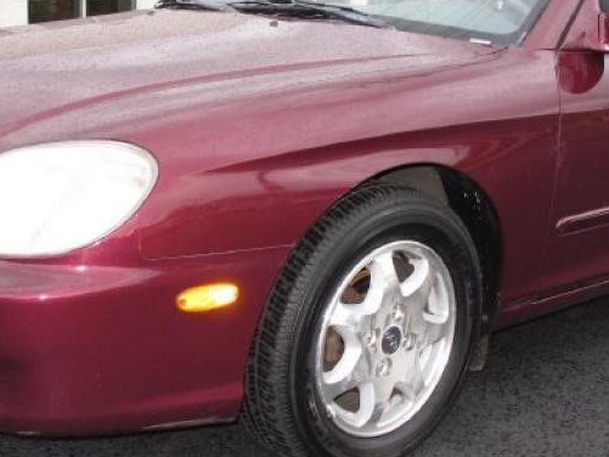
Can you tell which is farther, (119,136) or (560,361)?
(560,361)

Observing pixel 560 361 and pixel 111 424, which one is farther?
pixel 560 361

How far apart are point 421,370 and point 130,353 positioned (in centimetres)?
86

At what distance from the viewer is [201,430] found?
2.74 meters

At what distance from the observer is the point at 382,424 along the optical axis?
254 cm

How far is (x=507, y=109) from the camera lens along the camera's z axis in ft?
8.70

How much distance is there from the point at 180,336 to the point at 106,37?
1.14 meters

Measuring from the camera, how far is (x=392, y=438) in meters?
2.54

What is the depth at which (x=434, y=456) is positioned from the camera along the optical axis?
2656 mm

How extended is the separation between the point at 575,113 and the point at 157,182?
1.32m

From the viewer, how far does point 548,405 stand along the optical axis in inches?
119

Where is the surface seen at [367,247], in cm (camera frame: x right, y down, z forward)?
(14, 4, 234)

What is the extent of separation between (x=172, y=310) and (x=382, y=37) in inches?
43.5

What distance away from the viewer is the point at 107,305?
198cm

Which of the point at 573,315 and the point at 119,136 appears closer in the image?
the point at 119,136

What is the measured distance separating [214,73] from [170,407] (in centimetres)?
77

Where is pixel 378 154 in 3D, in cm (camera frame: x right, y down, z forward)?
(17, -17, 236)

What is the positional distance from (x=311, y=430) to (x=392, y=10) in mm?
1339

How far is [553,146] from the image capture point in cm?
278

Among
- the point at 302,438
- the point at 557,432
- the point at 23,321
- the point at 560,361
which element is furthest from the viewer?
the point at 560,361

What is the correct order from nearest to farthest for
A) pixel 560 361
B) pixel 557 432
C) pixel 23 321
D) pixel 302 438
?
pixel 23 321 → pixel 302 438 → pixel 557 432 → pixel 560 361

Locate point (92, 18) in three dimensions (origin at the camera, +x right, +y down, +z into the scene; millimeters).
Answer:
(-705, -699, 3441)

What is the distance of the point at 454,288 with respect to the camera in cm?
261
